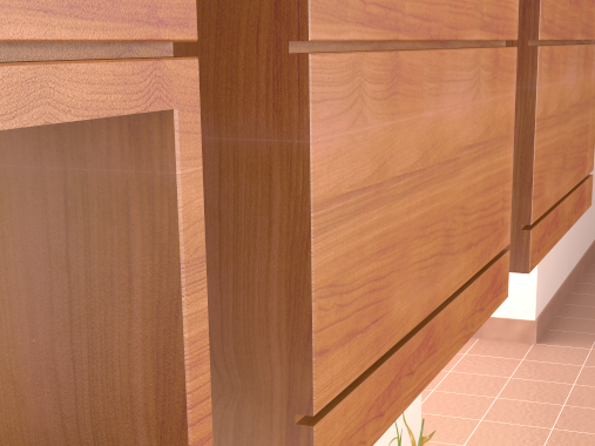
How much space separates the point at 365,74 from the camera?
104 cm

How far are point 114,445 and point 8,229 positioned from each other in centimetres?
17

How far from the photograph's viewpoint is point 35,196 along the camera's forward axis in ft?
2.47

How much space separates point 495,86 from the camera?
5.22ft

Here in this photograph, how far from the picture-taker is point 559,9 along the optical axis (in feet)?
6.83

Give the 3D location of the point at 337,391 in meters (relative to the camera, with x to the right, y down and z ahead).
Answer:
(0.04, 0.17, 1.01)

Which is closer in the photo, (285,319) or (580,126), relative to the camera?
(285,319)

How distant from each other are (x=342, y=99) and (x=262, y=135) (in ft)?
0.31

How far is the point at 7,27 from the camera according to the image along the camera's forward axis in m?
0.54

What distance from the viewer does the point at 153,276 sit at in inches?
28.6

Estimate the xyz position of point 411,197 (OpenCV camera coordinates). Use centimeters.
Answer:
(13, -3, 121)

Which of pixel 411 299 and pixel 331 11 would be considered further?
pixel 411 299

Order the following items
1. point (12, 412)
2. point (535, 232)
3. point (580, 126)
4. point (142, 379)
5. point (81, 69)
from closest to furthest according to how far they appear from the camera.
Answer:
1. point (81, 69)
2. point (142, 379)
3. point (12, 412)
4. point (535, 232)
5. point (580, 126)

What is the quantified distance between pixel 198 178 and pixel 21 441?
252 millimetres

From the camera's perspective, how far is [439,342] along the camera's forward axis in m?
1.37

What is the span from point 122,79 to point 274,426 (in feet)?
1.47

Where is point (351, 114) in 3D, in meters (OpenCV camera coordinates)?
(0.05, -0.10, 1.01)

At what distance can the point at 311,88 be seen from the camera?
35.9 inches

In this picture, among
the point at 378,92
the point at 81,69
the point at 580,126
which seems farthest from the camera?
the point at 580,126

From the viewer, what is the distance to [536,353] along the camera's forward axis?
4.14m

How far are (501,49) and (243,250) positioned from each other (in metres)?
0.80

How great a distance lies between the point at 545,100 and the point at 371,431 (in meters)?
1.07

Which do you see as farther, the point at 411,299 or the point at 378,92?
the point at 411,299
